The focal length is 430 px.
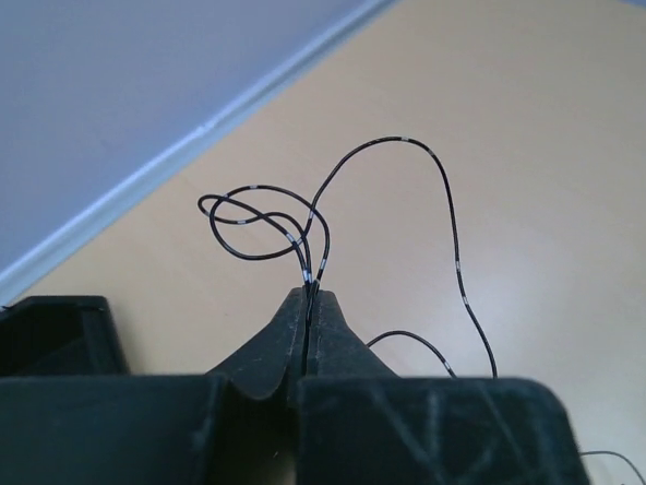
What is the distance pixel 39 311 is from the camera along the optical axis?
381 millimetres

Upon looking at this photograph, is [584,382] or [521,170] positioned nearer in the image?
[584,382]

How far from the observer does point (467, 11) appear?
0.625 m

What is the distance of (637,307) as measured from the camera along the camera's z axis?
0.374 m

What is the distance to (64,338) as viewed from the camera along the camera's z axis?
0.418 m

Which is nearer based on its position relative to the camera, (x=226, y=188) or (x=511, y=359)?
(x=511, y=359)

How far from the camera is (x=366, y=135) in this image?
20.61 inches

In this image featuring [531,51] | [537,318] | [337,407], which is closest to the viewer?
[337,407]

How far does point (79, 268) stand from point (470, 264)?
42.4 centimetres

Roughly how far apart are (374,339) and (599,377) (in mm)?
191

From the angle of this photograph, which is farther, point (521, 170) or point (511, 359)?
point (521, 170)

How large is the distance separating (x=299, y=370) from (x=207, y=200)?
17.74 inches

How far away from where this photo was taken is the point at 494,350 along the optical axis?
37.2 centimetres

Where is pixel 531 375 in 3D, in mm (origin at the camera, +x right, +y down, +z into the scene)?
(179, 113, 357)

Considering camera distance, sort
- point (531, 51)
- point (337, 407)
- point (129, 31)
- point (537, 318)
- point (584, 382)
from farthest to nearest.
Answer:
point (531, 51) > point (129, 31) > point (537, 318) > point (584, 382) > point (337, 407)

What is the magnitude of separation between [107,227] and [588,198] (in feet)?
1.757

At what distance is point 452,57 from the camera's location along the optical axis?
57.7 centimetres

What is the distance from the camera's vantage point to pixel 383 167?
495mm

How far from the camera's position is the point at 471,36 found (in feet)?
1.947

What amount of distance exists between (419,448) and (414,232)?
424mm

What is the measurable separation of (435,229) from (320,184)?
0.142 metres

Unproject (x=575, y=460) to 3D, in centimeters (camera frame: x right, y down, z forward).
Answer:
(1.8, 1.6, 3.0)

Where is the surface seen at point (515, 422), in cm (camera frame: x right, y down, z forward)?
(1.4, 1.3, 3.1)
